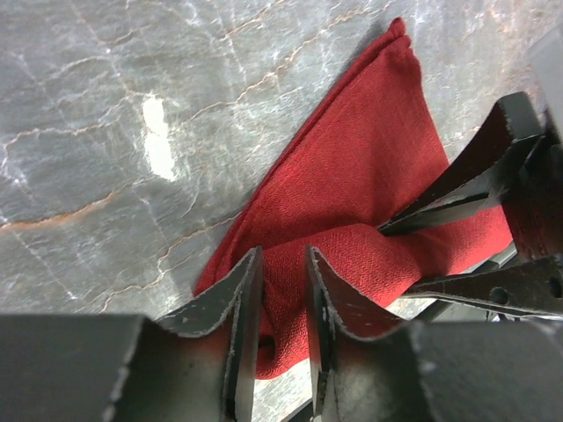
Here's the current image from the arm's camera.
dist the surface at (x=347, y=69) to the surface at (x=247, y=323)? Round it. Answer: Approximately 14 cm.
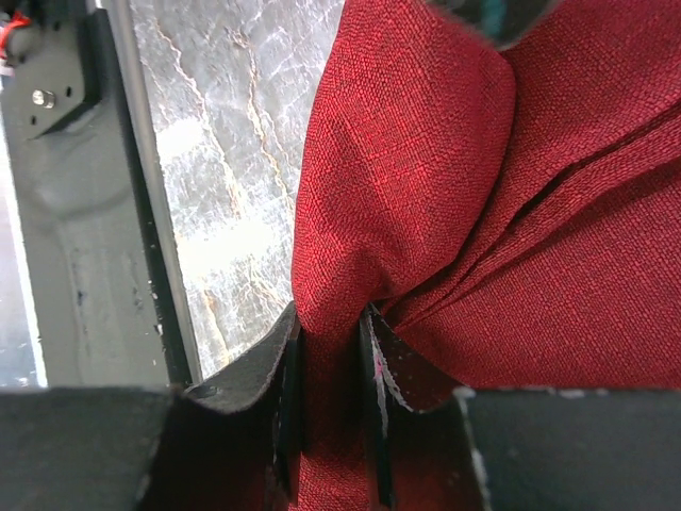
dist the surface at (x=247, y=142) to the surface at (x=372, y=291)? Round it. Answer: Approximately 10 cm.
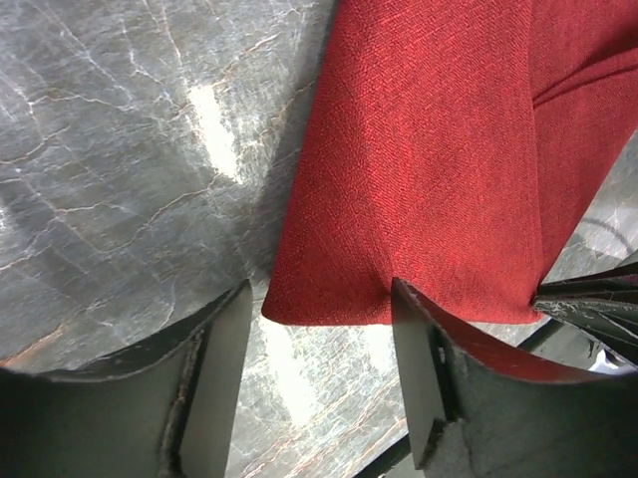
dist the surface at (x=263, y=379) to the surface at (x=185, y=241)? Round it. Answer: Approximately 8 cm.
